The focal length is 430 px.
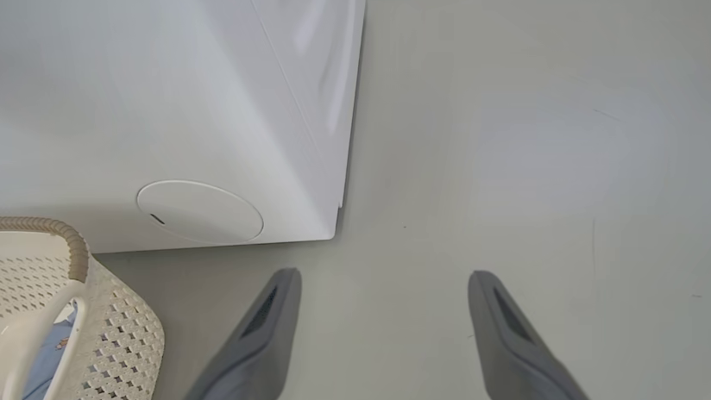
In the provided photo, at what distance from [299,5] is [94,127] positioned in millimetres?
177

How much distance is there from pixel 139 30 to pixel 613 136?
1.370ft

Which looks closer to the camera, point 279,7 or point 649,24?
point 279,7

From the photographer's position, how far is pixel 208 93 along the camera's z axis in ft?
0.833

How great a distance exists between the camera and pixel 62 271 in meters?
0.411

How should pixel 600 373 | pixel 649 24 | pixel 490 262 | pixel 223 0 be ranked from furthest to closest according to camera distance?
pixel 649 24
pixel 490 262
pixel 600 373
pixel 223 0

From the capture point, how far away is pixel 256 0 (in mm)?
269

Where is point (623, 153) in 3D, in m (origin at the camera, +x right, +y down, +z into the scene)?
(0.259, -0.045, 0.404)

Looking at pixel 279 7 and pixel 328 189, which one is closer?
pixel 279 7

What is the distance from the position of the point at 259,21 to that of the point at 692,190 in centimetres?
38.6

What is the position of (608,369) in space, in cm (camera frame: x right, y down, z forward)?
(18.6, 12.5, 30.3)

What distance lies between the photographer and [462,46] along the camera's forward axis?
55.3cm

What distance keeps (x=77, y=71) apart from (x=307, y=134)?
0.156m

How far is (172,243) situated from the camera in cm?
42.8

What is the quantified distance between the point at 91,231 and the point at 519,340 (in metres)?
0.444

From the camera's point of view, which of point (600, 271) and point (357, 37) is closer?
point (600, 271)

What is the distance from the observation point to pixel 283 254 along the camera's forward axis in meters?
0.431

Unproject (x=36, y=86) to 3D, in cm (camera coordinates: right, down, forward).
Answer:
(-19.4, -6.9, 26.2)

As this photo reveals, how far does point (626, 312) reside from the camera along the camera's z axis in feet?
1.058

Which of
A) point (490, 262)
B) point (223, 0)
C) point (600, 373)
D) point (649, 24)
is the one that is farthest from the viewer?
point (649, 24)

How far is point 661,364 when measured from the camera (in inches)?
11.64

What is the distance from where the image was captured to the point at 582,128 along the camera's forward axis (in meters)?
0.432

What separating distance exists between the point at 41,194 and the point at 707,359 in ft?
1.772
